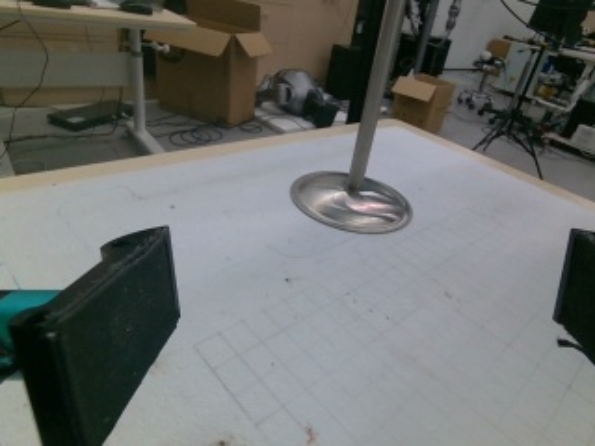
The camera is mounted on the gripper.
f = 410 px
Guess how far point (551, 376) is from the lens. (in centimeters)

Point (551, 376) sits about 29.2 cm away.

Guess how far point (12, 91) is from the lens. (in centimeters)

Point (12, 91) sits about 212.3 cm away.

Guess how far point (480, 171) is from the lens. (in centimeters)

Point (480, 171) sits about 65.0 cm away.

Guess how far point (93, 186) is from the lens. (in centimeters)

Point (93, 186) sits about 43.6 cm away.

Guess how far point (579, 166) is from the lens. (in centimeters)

Point (579, 166) sits about 291.2 cm away.

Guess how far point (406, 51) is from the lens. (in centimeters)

Point (406, 51) sits about 351.1 cm away.

